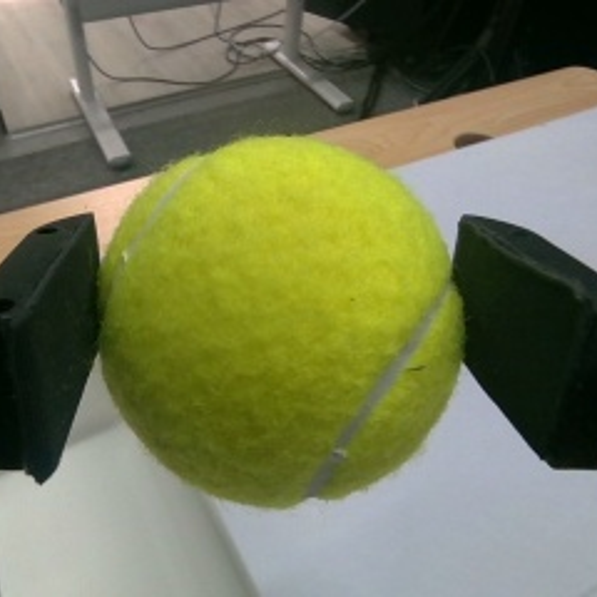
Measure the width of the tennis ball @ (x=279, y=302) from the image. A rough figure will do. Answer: 7 centimetres
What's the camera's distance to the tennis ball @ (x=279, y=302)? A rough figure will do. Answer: 9 centimetres
